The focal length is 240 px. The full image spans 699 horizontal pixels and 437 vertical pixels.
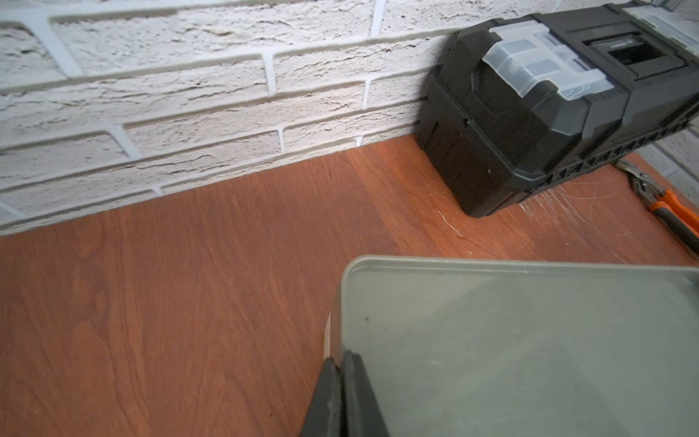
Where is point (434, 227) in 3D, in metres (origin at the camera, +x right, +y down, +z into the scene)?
(0.140, 0.003, 0.379)

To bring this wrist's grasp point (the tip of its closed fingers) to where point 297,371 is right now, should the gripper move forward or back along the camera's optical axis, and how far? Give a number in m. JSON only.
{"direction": "forward", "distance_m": 0.182}

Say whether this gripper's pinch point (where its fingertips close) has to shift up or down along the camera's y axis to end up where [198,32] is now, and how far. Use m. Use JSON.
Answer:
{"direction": "up", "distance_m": 0.223}

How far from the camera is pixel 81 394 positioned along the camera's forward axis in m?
0.252

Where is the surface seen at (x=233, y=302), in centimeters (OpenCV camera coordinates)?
(-13.7, 9.0, 30.6)

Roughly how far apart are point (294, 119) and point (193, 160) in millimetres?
150

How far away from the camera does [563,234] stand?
39.4 centimetres

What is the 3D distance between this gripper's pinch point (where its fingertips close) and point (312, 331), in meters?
0.217

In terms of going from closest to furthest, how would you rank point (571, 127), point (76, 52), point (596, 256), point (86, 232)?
point (76, 52)
point (571, 127)
point (86, 232)
point (596, 256)

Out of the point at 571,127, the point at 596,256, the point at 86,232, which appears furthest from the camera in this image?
the point at 596,256

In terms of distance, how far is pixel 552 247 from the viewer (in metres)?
0.382

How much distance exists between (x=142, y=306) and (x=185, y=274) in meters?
0.054

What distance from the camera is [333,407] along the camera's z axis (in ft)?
0.227

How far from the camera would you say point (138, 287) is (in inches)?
11.99

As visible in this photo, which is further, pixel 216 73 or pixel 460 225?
pixel 460 225

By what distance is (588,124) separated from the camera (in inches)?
9.93

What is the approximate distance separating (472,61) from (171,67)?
34.6cm

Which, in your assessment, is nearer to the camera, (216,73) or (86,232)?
(216,73)

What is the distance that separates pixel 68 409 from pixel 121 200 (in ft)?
0.762

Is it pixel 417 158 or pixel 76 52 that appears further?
pixel 417 158

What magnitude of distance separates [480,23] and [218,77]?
0.332 metres

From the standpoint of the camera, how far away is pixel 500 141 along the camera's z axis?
0.305m

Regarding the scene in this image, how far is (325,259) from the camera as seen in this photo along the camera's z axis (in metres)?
0.341

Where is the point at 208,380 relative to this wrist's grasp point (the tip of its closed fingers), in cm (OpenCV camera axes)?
(-14.8, 10.8, 17.2)

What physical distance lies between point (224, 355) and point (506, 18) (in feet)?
1.879

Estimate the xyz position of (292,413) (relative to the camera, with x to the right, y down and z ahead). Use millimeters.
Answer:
(-55, 187, 260)

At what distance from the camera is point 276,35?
263mm
